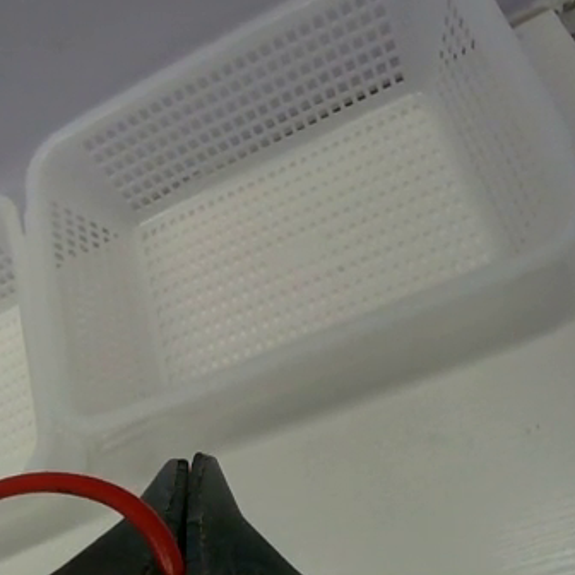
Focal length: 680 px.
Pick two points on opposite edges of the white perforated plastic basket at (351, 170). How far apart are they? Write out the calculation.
Physical size ~ 34.6 cm
Edges: (42, 328), (548, 97)
Apparent size = sqrt((548 - 42)**2 + (328 - 97)**2) = 556 px
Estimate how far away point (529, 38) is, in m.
0.504
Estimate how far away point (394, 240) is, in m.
0.498
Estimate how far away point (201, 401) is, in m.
0.414
